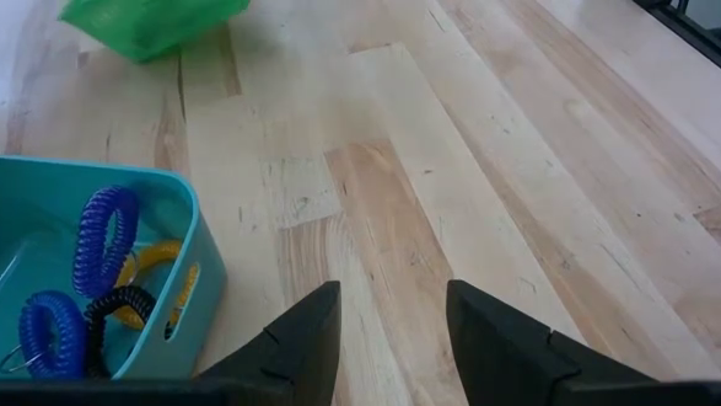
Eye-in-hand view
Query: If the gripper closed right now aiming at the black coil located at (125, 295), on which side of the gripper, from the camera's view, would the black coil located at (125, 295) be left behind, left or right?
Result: left
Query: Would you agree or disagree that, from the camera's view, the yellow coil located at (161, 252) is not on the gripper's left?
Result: disagree
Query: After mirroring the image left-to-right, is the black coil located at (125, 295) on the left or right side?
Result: right
